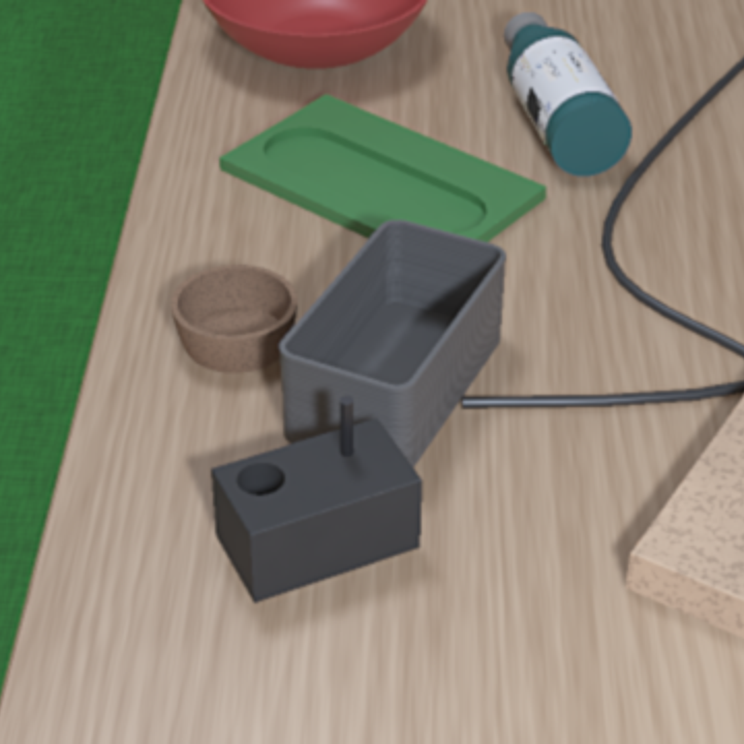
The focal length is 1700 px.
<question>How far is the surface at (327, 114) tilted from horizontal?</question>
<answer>about 0 deg</answer>
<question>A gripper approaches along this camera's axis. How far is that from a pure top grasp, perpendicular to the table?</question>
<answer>about 51 deg</answer>
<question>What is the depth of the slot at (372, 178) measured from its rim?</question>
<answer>about 6 millimeters</answer>
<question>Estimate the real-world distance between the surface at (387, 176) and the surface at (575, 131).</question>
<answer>about 116 millimeters</answer>
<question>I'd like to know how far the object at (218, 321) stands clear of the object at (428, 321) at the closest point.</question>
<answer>about 23 millimeters</answer>
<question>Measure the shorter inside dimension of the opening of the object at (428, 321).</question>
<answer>about 65 millimeters</answer>
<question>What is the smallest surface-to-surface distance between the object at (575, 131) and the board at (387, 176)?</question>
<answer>about 20 millimeters</answer>
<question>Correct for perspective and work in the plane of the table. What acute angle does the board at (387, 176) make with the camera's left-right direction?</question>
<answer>about 39 deg</answer>
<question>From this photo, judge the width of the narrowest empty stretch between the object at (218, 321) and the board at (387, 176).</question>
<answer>about 87 millimeters</answer>
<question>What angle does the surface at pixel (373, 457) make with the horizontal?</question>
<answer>about 0 deg</answer>
